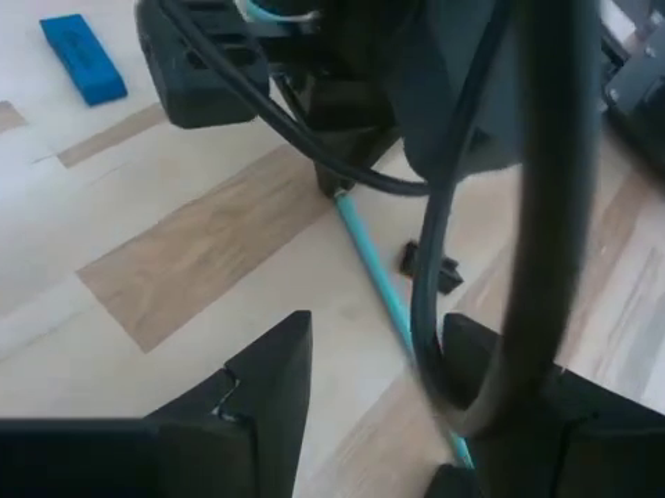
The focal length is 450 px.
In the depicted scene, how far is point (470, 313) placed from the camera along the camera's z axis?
0.850ft

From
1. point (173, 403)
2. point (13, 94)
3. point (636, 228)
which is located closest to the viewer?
point (173, 403)

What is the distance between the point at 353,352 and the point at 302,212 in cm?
7.8

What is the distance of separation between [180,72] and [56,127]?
10.4cm

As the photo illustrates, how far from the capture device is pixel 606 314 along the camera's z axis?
0.30 m

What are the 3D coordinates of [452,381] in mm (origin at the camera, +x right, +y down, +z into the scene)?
(25, 28, 95)

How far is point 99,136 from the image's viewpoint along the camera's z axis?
21.7cm

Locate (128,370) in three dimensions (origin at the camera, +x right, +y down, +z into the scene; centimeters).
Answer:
(-8.4, 5.0, 18.4)

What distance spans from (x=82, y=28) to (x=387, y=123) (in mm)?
161

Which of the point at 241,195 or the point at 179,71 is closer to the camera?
the point at 179,71

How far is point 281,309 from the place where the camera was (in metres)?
0.22

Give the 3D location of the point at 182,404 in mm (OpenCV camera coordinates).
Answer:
(-21, 22, 63)

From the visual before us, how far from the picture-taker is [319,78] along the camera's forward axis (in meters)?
0.17

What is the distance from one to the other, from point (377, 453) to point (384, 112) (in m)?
0.16

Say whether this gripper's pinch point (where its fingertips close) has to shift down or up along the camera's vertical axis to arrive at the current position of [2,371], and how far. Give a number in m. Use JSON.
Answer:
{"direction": "down", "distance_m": 0.027}

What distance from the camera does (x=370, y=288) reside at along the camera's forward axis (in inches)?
9.48

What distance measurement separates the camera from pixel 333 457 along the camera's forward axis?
0.658 ft

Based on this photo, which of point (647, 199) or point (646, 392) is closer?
point (646, 392)

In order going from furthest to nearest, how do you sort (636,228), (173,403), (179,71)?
(636,228) > (179,71) > (173,403)

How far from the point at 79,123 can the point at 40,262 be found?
0.07m

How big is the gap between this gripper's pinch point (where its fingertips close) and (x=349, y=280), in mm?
129

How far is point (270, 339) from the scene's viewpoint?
8.8 cm

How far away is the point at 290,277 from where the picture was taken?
226mm

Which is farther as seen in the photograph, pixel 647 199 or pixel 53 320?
pixel 647 199

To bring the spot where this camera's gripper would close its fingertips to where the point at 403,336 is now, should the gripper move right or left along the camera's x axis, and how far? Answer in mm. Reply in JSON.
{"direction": "right", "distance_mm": 26}

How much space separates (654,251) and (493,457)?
0.35 metres

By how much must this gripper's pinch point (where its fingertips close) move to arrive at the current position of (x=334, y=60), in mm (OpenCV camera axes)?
(-11, -93, 66)
